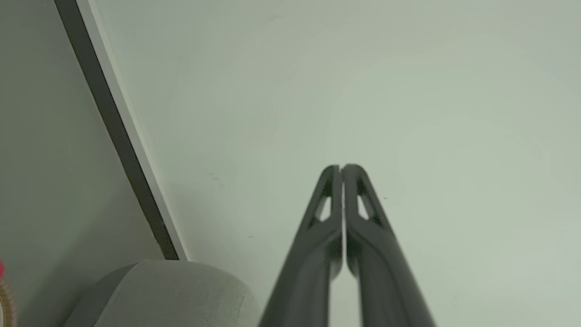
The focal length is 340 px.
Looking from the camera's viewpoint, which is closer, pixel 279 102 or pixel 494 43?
pixel 494 43

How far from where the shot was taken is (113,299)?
64.3 cm

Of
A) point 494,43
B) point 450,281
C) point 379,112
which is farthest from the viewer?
point 450,281

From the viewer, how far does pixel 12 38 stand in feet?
1.834

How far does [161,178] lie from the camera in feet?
2.808

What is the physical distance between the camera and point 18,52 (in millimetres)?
571

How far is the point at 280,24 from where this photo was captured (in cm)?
59.7

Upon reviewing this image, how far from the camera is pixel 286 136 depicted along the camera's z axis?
73.5cm

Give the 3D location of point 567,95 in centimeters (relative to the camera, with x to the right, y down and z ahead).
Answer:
(53.4, -13.0, 58.9)

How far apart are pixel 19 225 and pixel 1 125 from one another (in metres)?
0.161

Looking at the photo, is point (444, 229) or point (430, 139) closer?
point (430, 139)

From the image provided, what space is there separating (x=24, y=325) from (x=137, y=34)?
0.523 meters

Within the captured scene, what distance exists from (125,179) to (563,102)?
0.963 m

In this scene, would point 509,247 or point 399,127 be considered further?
point 509,247

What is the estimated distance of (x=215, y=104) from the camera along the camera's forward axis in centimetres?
71.4

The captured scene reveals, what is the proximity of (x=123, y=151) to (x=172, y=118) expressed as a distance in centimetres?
15.6

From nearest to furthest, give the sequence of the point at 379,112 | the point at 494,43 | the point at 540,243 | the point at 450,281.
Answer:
the point at 494,43
the point at 379,112
the point at 540,243
the point at 450,281

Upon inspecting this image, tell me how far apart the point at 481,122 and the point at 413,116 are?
141 mm

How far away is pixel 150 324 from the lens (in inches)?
23.59

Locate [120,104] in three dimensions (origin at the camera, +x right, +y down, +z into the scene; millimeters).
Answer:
(-340, -121, 728)

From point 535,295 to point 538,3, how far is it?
87.9cm

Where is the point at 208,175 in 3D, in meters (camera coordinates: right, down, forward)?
(-0.188, 0.026, 0.831)

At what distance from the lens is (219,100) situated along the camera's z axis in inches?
27.81
